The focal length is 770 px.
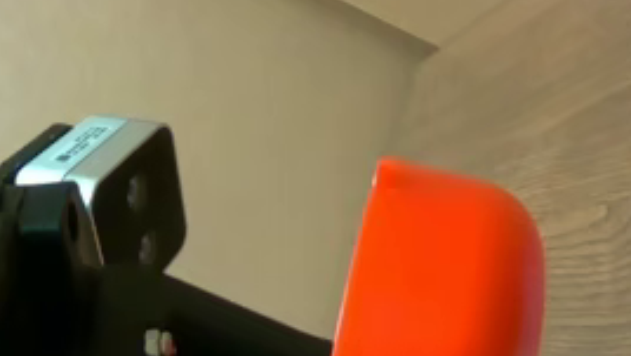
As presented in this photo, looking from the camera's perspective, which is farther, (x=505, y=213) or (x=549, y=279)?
(x=549, y=279)

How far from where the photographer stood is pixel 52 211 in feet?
0.44

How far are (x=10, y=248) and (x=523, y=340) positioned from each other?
0.08 metres

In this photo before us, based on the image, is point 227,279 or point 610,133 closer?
point 610,133

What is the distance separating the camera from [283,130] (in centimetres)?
88.4

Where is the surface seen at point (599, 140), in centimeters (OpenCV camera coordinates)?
(19.3, -2.5, 52.5)

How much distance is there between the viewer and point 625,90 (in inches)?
20.35

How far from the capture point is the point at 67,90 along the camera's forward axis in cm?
80.4

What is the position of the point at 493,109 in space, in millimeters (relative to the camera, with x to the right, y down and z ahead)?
(162, -61, 709)

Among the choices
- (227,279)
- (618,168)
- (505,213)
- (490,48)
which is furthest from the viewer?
(227,279)

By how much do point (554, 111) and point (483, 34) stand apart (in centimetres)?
22.3

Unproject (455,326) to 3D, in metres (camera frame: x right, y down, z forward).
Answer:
(0.020, 0.021, 0.107)

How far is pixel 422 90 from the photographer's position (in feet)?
3.01

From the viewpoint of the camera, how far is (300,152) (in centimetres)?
89.1

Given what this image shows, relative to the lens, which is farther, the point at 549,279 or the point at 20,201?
the point at 549,279

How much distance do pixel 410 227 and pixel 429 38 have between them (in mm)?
778

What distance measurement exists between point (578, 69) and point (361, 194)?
0.37 metres

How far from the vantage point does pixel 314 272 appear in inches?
35.08

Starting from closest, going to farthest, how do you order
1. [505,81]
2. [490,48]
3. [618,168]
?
1. [618,168]
2. [505,81]
3. [490,48]

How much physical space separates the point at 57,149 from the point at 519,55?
1.930ft

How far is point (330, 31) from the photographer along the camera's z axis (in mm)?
904

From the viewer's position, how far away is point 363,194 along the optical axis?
3.012 feet
